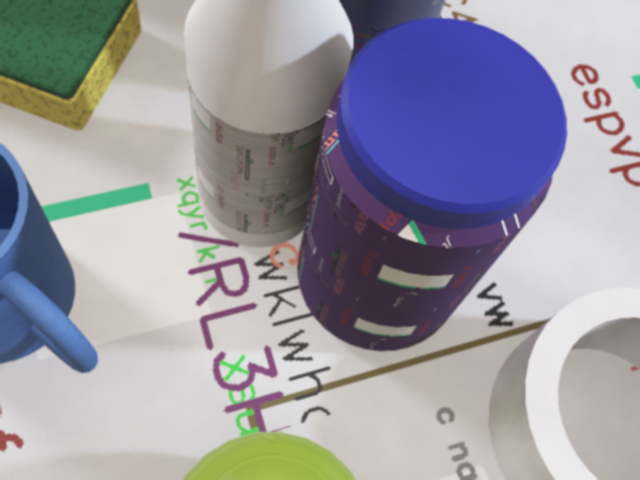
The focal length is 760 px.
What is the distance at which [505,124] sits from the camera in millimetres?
233

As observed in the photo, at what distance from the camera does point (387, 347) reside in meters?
0.339

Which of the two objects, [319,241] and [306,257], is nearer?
[319,241]

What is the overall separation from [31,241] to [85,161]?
10.7 cm

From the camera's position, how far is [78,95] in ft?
1.179

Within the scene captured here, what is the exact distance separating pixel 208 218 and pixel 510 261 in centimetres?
14.9

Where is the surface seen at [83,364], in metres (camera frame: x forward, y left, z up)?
(0.281, 0.087, -0.046)

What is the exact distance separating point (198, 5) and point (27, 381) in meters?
0.179

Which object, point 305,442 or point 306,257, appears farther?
point 306,257

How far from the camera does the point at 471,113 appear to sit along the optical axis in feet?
0.766

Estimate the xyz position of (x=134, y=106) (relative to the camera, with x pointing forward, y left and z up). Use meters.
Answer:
(0.390, 0.095, 0.068)

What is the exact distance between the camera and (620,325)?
0.328 meters

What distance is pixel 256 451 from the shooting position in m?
0.268

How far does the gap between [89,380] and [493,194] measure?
201 mm

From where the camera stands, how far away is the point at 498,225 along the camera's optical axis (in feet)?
0.780

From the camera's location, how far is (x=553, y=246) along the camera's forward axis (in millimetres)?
382

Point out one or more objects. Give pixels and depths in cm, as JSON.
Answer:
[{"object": "mug", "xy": [41, 267], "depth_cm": 29.2}]

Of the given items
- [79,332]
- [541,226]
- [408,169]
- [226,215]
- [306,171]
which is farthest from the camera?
[541,226]
